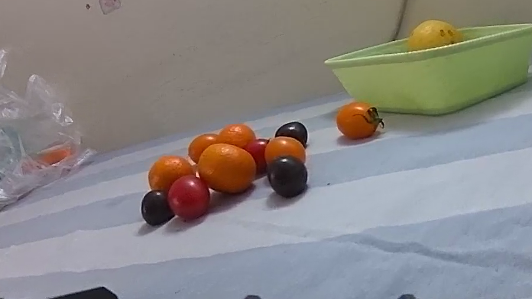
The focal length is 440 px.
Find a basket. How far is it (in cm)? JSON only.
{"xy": [431, 81], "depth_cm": 32.3}
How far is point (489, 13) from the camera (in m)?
0.50
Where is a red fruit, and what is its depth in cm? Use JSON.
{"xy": [188, 196], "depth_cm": 27.7}
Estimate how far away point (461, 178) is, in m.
0.24
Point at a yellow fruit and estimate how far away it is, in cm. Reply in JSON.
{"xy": [431, 33], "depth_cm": 42.0}
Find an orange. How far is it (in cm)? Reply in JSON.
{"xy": [224, 166], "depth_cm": 28.5}
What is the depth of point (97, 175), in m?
0.49
